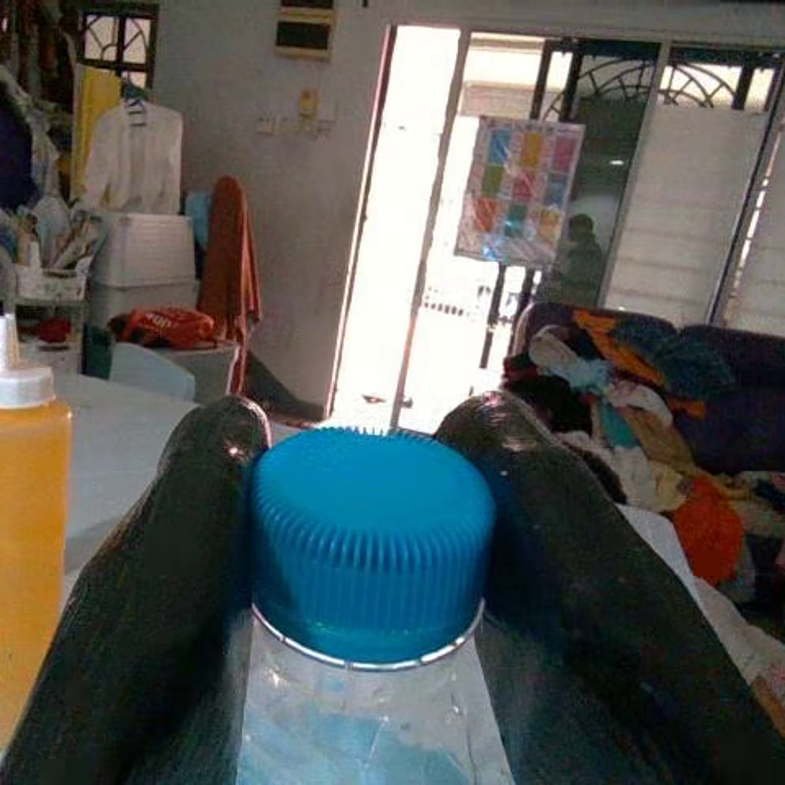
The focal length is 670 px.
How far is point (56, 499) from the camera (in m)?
0.261
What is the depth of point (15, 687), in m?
0.269
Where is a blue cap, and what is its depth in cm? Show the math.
Pixel: (372, 524)
Edge pixels: (255, 536), (486, 559)
Apparent size = √((486 − 255)² + (559 − 536)²) = 232 px
True size ≈ 2.4 cm
Distance from the camera = focal length × true size ÷ apparent size = 670 × 2.4 ÷ 232 = 6.9 cm
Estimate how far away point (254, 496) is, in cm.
7.2
